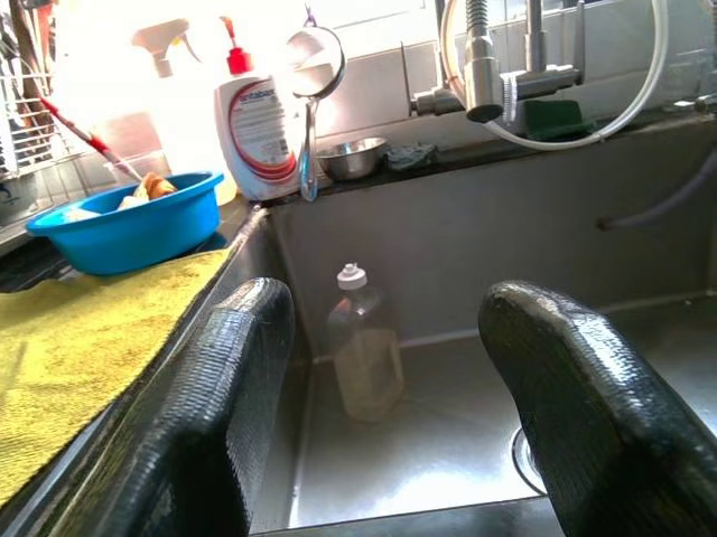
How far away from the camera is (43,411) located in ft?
0.701

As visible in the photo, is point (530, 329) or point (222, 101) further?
point (222, 101)

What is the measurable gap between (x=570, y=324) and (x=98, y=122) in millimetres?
563

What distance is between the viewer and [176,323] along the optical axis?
0.275m

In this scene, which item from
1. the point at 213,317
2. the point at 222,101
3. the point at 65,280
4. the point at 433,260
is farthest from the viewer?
the point at 433,260

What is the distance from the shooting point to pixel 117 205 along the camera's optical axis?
446mm

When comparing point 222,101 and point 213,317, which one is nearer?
point 213,317

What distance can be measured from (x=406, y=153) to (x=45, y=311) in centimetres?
36.1

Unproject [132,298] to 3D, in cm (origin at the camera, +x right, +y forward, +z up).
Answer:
(-16.0, 31.5, -1.9)

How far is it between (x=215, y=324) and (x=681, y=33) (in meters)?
0.583

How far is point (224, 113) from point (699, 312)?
579 mm

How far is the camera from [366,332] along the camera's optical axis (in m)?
0.445

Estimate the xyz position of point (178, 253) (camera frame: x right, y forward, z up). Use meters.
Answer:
(-0.152, 0.373, 0.014)

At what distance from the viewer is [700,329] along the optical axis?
0.501 m

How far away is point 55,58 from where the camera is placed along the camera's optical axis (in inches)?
18.08

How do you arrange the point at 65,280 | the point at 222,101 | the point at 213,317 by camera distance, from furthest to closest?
1. the point at 222,101
2. the point at 65,280
3. the point at 213,317

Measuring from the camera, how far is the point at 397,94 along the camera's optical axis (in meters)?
0.509

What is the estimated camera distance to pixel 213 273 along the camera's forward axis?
33.6 centimetres

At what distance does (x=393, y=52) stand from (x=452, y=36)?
6.9 centimetres

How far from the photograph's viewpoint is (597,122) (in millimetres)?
506

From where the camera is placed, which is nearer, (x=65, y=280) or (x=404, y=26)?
(x=65, y=280)

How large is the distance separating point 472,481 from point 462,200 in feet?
0.931

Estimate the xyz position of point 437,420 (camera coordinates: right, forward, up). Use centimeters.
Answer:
(7.7, 46.2, -15.3)
